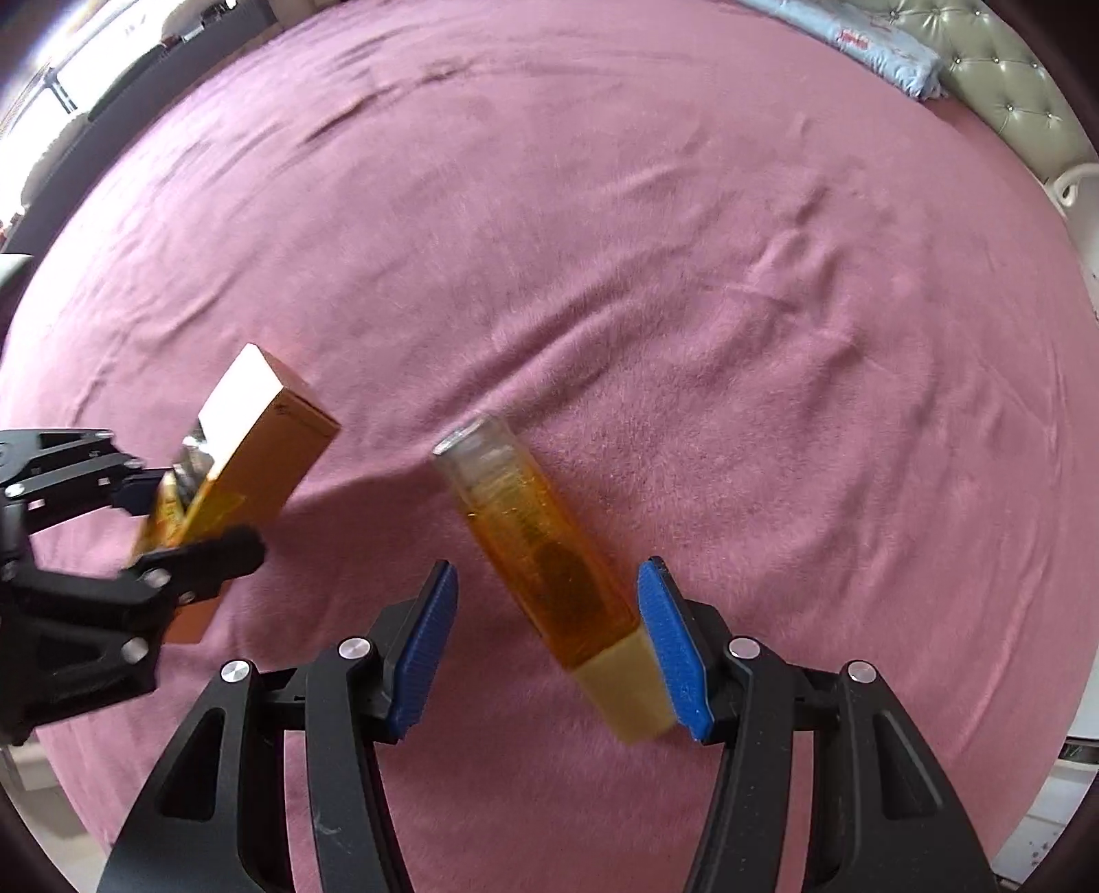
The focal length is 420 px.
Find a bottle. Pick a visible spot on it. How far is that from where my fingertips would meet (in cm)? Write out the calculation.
Where the fingertips would meet: at (550, 577), depth ≈ 12.9 cm
Bottle: at (555, 571), depth ≈ 12.5 cm
Forward = object depth - fingertip depth = 12.5 - 12.9 = -0.4 cm
Right of the fingertips ≈ 0.1 cm
Down from the fingertips ≈ -0.3 cm
Total distance = sqrt(forward^2 + right^2 + down^2) = sqrt((-0.4)^2 + 0.1^2 + (-0.3)^2) = 0.5 cm
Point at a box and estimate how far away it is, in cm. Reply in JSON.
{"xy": [261, 429], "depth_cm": 10.7}
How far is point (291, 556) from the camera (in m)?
0.16
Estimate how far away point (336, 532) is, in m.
0.16
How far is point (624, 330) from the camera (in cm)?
17.3
